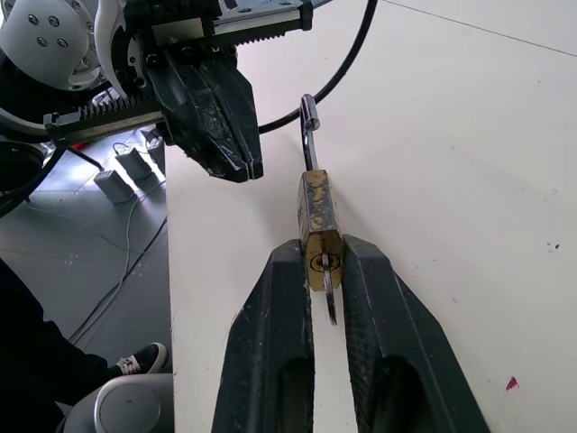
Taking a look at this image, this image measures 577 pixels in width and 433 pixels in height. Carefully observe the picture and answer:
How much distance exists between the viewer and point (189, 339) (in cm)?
22.2

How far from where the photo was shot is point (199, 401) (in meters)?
0.193

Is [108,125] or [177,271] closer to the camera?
[108,125]

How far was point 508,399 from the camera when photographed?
0.491ft

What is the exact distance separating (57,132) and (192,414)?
0.154 meters

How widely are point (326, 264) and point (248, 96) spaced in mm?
65

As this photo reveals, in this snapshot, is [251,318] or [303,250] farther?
[303,250]

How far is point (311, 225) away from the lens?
0.299ft

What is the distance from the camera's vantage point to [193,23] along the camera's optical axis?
5.20 inches

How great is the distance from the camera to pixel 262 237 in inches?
10.18

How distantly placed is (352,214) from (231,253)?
0.301 ft

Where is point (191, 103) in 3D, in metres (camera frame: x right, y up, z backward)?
(-0.031, 0.037, -0.116)

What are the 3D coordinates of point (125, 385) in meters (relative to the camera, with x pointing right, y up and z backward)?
(-0.163, -0.173, -0.358)

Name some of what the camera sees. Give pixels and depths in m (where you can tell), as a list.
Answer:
- key (330, 306)
- small brass padlock (315, 211): 0.095 m

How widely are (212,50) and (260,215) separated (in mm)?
151

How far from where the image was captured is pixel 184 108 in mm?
117

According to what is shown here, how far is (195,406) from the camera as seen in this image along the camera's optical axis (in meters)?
0.192

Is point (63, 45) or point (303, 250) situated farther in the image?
point (63, 45)
